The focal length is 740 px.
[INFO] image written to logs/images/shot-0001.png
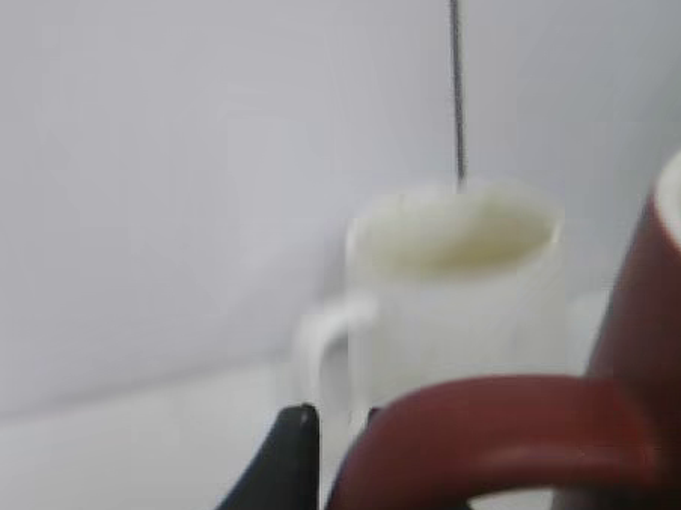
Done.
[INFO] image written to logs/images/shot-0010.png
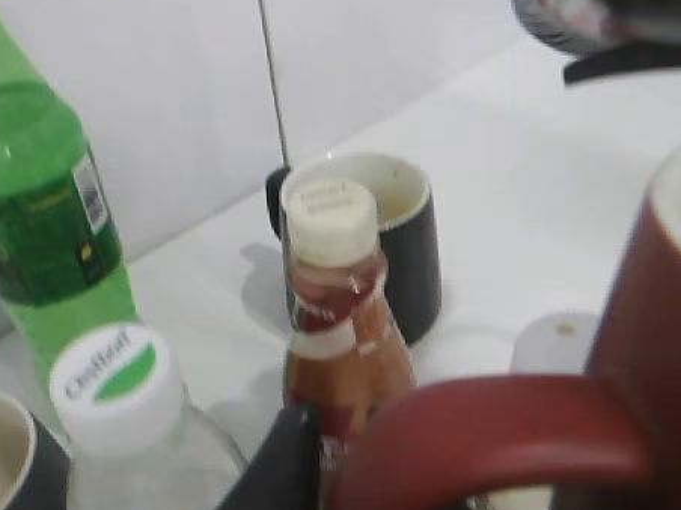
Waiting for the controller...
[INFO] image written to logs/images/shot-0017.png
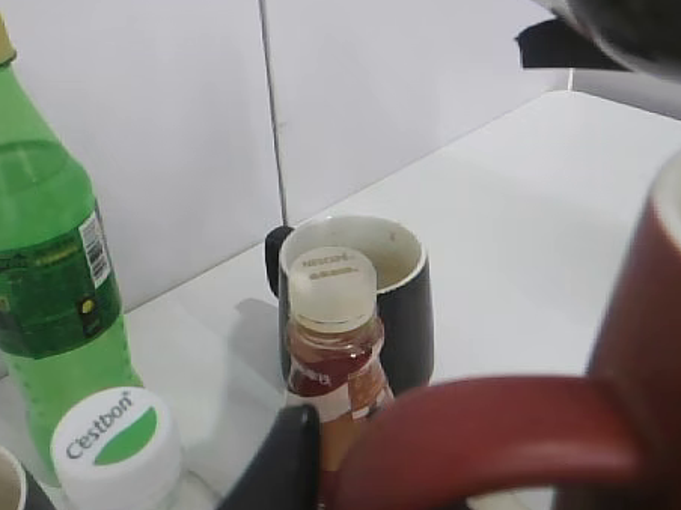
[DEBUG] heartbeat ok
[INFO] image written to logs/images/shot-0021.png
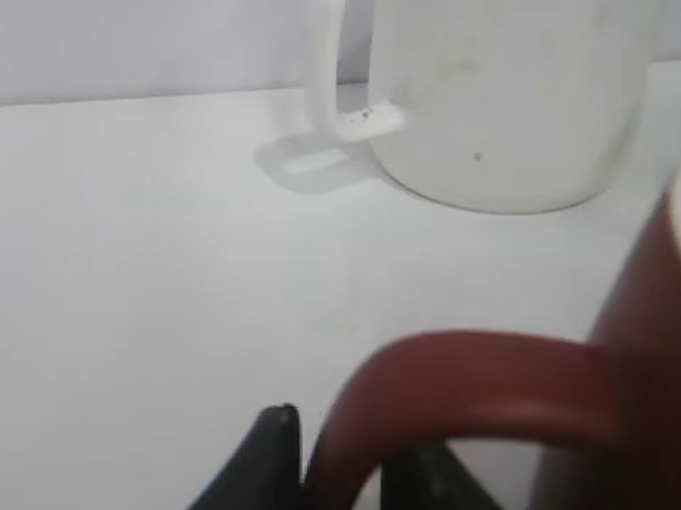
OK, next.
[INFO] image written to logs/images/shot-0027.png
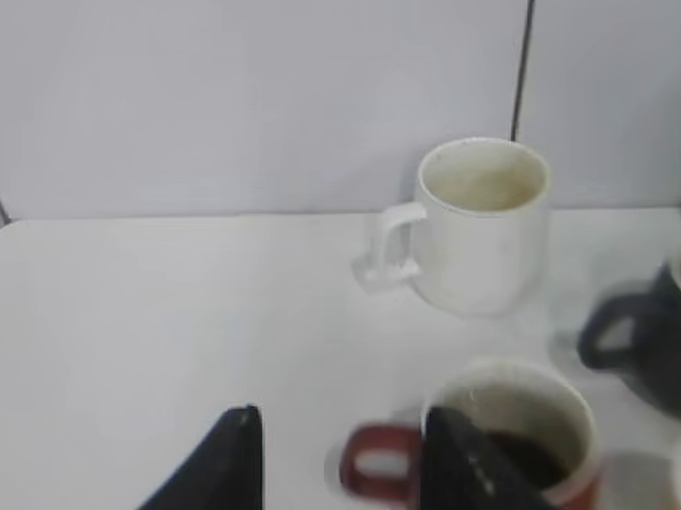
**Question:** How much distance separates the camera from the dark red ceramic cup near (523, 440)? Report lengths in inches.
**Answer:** 14.4

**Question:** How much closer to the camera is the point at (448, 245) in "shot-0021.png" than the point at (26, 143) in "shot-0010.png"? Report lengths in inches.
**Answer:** 3.3

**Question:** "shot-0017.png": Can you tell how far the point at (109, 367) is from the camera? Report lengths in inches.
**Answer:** 14.3

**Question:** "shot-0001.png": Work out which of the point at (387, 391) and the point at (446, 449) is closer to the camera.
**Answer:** point at (446, 449)

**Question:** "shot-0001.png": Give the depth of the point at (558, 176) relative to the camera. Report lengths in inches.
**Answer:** 14.3

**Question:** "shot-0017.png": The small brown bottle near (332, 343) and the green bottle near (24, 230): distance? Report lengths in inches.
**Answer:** 5.4

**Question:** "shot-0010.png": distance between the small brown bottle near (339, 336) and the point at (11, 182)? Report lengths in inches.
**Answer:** 5.8

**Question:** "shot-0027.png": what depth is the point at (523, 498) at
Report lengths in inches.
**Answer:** 3.5

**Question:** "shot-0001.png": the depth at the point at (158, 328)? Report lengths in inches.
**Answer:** 13.7

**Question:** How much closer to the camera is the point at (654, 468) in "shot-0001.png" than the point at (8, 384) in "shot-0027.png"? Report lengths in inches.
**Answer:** 15.0

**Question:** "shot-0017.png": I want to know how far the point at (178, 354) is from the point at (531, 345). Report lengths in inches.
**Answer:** 8.9

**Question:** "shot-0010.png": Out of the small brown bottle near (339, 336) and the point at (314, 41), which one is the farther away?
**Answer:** point at (314, 41)

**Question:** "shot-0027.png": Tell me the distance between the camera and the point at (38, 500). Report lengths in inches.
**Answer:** 15.5

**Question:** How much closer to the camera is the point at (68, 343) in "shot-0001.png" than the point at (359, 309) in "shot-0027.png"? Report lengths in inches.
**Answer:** 5.7

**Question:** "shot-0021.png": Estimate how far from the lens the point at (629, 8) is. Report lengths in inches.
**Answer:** 8.0

